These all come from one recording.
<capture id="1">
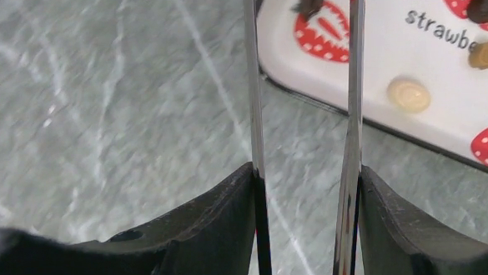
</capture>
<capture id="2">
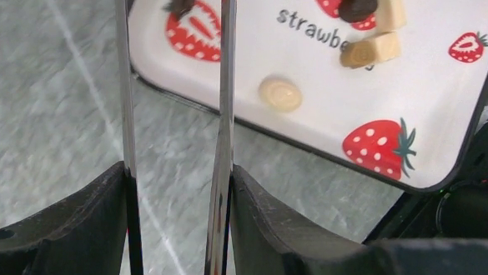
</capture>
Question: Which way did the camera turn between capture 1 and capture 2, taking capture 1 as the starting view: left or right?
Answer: right

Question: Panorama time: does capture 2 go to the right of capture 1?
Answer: yes

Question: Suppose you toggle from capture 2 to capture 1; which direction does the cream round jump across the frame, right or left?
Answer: right

